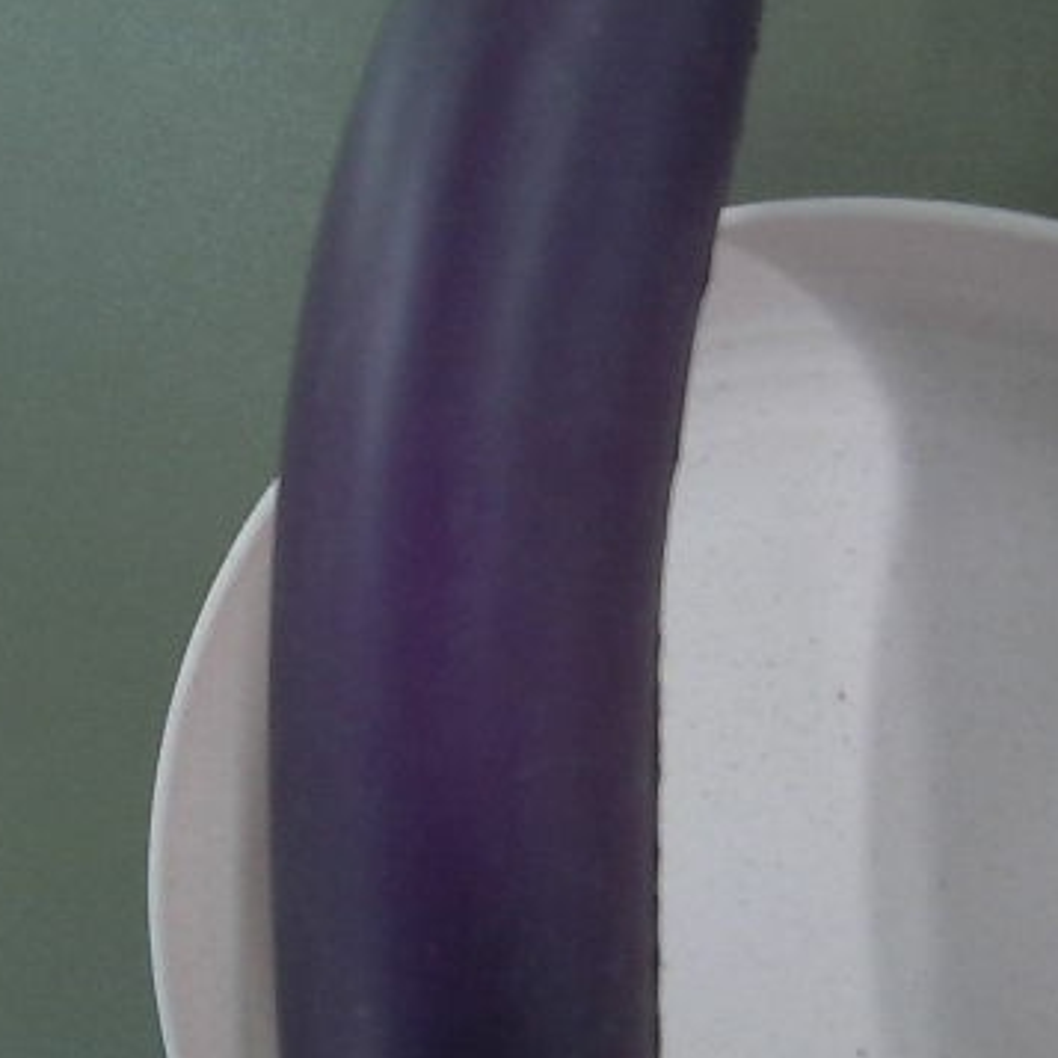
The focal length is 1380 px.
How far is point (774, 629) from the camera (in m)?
0.202
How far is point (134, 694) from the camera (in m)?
0.268
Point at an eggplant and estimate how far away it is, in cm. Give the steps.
Position in the image: (511, 265)
Edge pixels: (276, 517), (663, 550)
Apparent size = √((663 − 276)² + (550 − 517)²) = 388 px
Actual size ≈ 3.6 cm
Distance = focal length × actual size / apparent size = 1380 × 3.6 / 388 = 12.8 cm
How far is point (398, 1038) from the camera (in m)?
0.119
